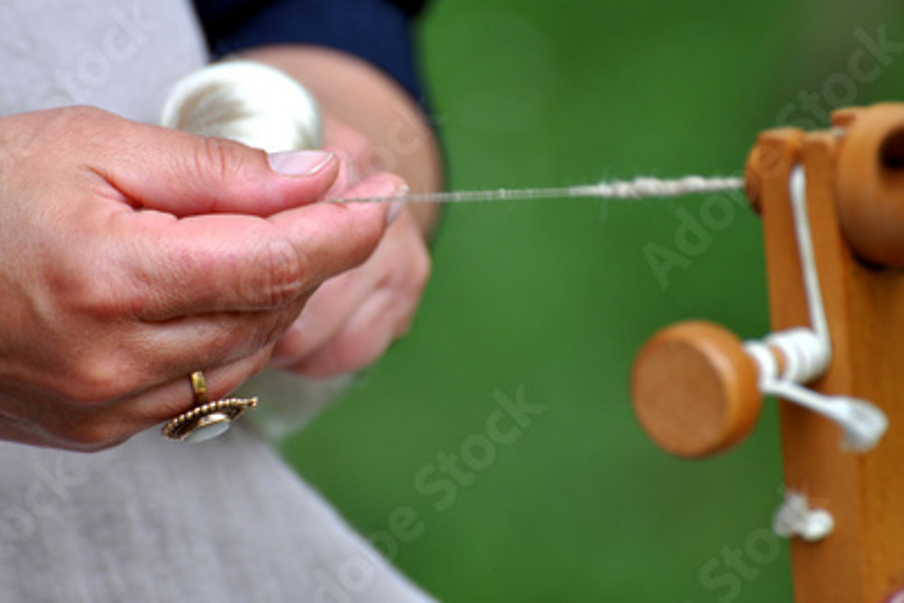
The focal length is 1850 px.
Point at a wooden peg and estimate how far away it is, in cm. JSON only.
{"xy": [696, 388], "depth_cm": 51.5}
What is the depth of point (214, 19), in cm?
71.5
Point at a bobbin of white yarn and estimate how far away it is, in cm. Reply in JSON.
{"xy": [265, 128], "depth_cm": 56.5}
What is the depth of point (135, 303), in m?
0.481
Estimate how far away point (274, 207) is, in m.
0.509
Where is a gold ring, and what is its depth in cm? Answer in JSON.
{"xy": [205, 415], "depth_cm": 51.3}
